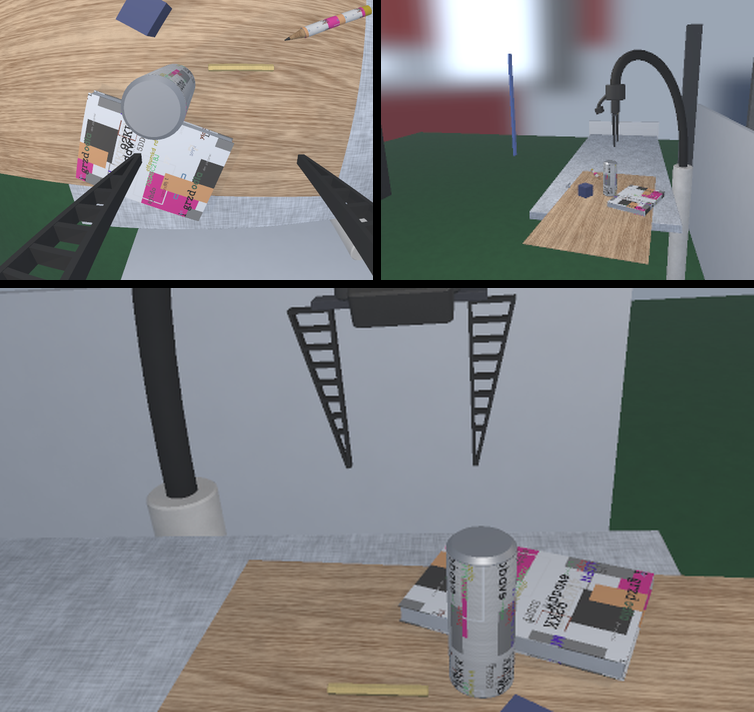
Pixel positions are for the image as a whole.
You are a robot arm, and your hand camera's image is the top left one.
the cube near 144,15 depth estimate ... 242 millimeters
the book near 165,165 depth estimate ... 333 millimeters
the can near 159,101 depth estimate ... 183 millimeters
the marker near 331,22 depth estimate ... 245 millimeters
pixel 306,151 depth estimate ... 327 millimeters
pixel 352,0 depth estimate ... 240 millimeters
